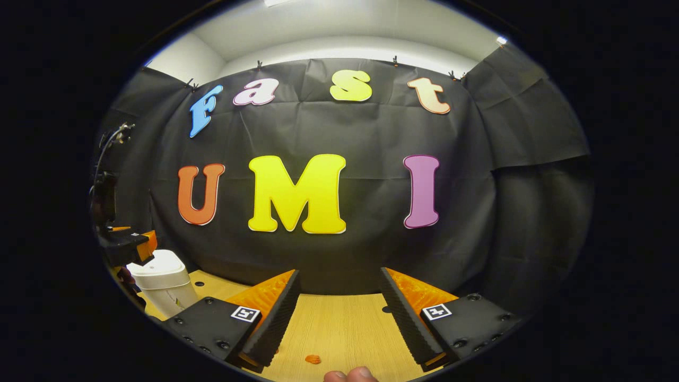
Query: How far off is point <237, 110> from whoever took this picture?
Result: Approximately 56.3 cm.
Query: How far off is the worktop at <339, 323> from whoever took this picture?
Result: Approximately 41.4 cm.
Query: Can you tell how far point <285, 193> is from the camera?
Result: Approximately 55.6 cm.
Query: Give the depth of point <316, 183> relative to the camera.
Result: Approximately 56.0 cm.
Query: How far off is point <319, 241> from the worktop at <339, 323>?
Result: Approximately 34.8 cm.
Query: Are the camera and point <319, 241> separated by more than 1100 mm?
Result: No.
